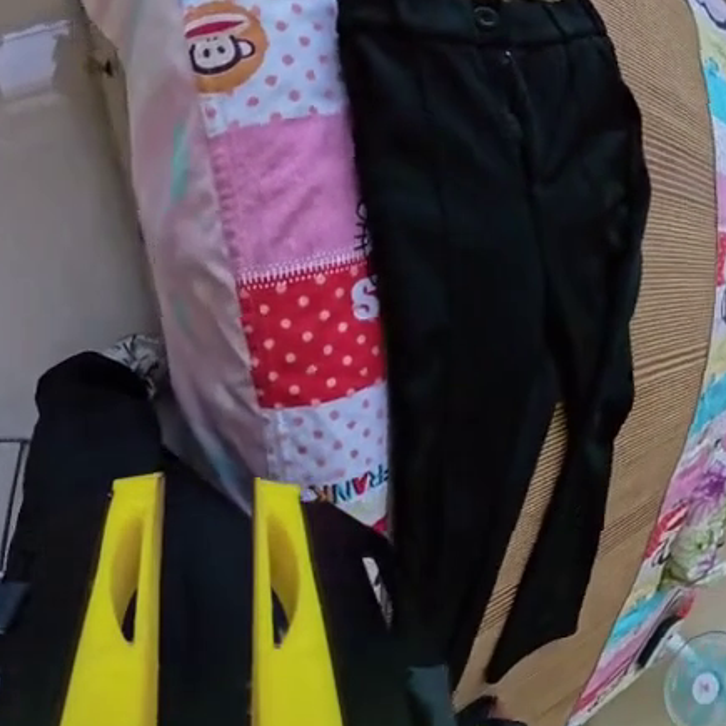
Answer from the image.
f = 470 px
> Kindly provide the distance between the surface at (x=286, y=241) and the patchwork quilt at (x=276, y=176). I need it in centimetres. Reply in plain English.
The surface at (x=286, y=241) and the patchwork quilt at (x=276, y=176) sit about 5.2 centimetres from each other.
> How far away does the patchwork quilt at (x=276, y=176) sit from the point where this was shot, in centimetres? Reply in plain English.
Relative to the camera, the patchwork quilt at (x=276, y=176) sits at a depth of 35.7 centimetres.
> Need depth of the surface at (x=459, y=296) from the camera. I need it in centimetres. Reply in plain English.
Relative to the camera, the surface at (x=459, y=296) sits at a depth of 45.2 centimetres.
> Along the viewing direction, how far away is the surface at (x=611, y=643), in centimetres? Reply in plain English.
Seen from the camera, the surface at (x=611, y=643) lies at a depth of 114.3 centimetres.
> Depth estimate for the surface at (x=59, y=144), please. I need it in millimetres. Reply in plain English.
In this image, the depth of the surface at (x=59, y=144) is roughly 742 millimetres.
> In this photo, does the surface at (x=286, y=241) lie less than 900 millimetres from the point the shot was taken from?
Yes.
